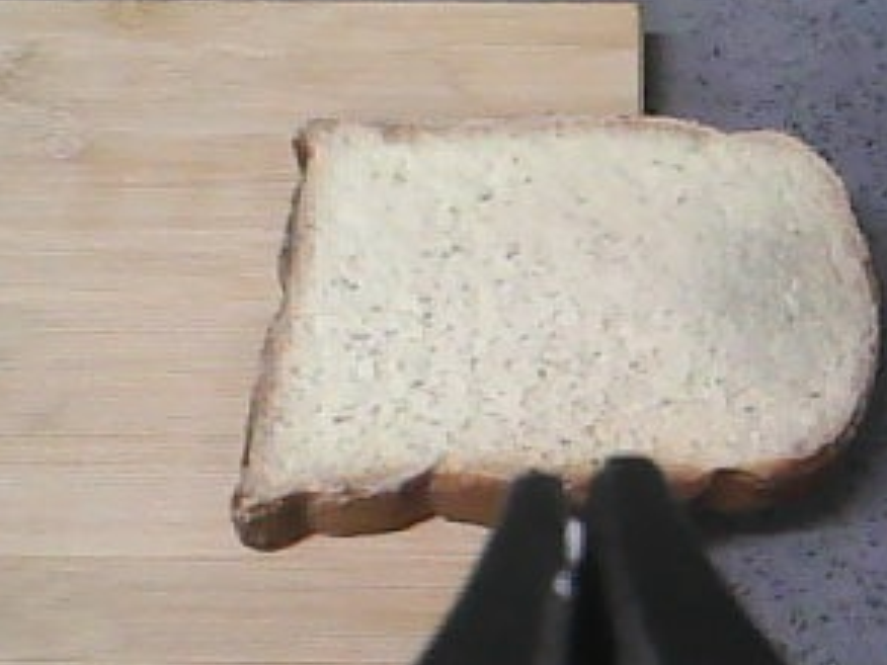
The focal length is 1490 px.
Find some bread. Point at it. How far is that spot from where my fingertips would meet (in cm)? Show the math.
Where the fingertips would meet: at (609, 581), depth ≈ 11.7 cm
Bread: at (557, 317), depth ≈ 33.8 cm
Ahead = object depth − fingertip depth = 33.8 − 11.7 = 22.1 cm
Right of the fingertips ≈ -0.6 cm
Down from the fingertips ≈ 0.1 cm
Total distance = √(ahead² + right² + down²) = √(22.1² + (-0.6)² + 0.1²) = 22.1 cm
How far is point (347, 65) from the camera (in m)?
0.414
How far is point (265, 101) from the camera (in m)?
0.407
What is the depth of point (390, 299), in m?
0.342
